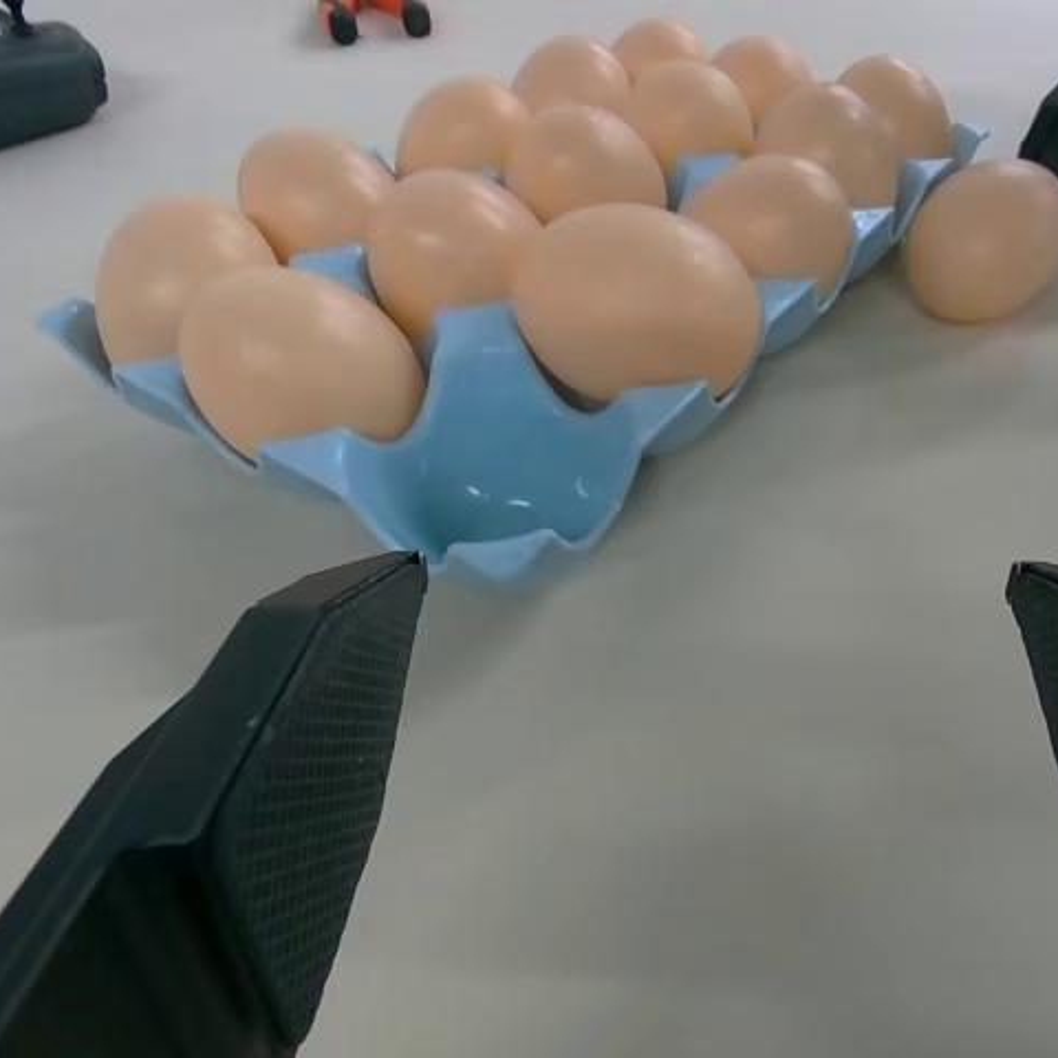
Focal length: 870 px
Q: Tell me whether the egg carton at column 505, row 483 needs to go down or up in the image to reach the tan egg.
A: Up
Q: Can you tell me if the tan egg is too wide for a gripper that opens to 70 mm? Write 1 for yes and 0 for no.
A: 0
